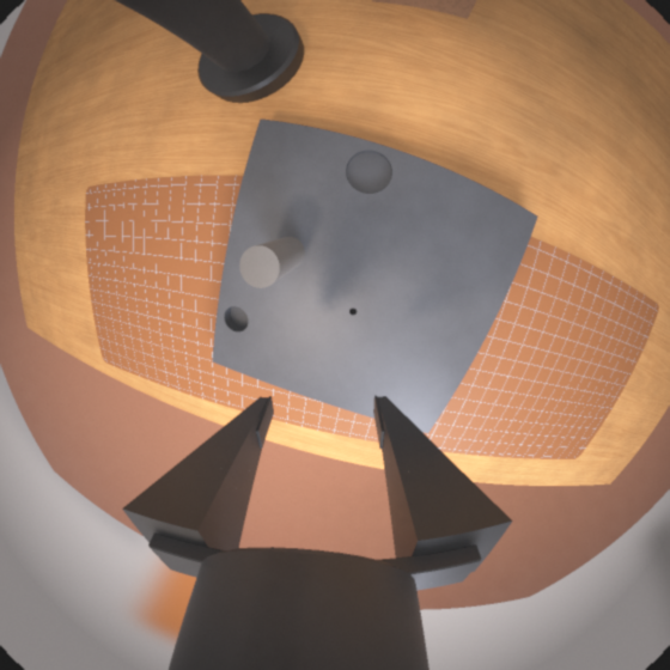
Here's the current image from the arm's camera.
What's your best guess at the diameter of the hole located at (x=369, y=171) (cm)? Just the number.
3

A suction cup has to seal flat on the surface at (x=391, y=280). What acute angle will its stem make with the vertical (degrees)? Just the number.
0

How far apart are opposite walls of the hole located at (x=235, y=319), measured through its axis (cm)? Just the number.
2

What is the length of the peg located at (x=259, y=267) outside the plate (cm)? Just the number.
6

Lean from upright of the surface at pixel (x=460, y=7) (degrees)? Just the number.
0

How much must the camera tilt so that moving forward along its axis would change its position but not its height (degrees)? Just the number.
65

